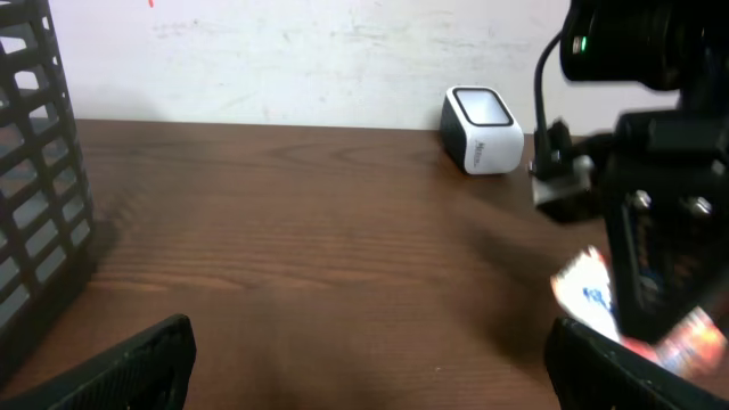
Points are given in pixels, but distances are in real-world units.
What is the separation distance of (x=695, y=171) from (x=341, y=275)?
254 mm

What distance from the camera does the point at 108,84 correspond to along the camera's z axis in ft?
1.779

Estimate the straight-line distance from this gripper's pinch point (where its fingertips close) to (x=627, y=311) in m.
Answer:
0.135

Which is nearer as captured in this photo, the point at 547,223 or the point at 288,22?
the point at 547,223

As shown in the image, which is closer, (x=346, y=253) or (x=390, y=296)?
(x=390, y=296)

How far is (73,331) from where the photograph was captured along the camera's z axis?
26.5 cm

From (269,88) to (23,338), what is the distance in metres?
0.432

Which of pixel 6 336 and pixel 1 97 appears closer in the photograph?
pixel 1 97

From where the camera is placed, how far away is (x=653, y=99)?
0.644 metres

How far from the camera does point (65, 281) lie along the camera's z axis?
27.0 cm

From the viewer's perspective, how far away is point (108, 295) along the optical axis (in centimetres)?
29.4

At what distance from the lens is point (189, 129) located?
0.561 meters

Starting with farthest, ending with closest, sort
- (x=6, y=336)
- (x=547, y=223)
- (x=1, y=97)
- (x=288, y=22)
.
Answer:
1. (x=288, y=22)
2. (x=547, y=223)
3. (x=6, y=336)
4. (x=1, y=97)

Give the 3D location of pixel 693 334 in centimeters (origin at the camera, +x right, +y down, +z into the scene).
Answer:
(14.1, 5.6, 15.9)

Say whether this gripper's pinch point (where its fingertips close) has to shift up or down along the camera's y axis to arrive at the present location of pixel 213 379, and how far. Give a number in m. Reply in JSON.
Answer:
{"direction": "down", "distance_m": 0.083}

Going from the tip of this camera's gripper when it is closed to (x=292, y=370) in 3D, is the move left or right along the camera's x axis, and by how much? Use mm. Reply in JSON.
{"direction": "left", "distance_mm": 52}

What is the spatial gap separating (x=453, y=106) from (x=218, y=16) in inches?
13.79

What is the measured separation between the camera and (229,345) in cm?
26.7

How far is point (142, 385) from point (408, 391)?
8.15 inches

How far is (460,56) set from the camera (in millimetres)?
572

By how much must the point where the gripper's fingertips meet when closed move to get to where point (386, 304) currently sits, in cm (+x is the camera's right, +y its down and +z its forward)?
(1.7, 5.0, 21.7)

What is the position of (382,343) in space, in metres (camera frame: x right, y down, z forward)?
(0.011, 0.104, 0.280)

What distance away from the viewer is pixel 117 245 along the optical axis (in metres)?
0.341

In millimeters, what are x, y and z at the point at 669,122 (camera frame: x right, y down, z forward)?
(139, -38, 169)

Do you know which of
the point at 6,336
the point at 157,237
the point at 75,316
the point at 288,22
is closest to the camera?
the point at 6,336

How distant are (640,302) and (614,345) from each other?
0.366 feet

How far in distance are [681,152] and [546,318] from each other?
7.64 inches
